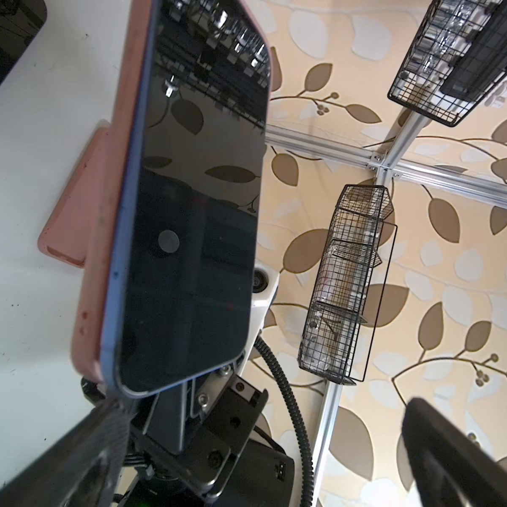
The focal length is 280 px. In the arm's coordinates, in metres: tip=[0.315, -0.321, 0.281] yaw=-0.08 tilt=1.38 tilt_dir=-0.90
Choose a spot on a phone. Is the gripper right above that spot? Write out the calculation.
Phone: pixel (167, 286)
Where the gripper would land: (155, 381)
Gap right in the picture ≈ 0.030 m
Gap up in the picture ≈ 0.005 m
Picture right, in the arm's axes = (cos(yaw), sin(yaw)) = (cos(-0.08), sin(-0.08)) = (0.997, -0.080)
Picture up, in the arm's axes = (-sin(yaw), cos(yaw)) = (0.080, 0.997)
Move = gap right × picture right + gap up × picture up = 0.030 × (0.997, -0.080) + 0.005 × (0.080, 0.997) = (0.030, 0.003) m
Goal = tip + move = (0.315, -0.321) + (0.030, 0.003) = (0.345, -0.318) m
Distance to move = √(0.030² + 0.003²) = 0.030 m
Lined up (within 0.02 m)? 0.030 ≥ 0.02, so no
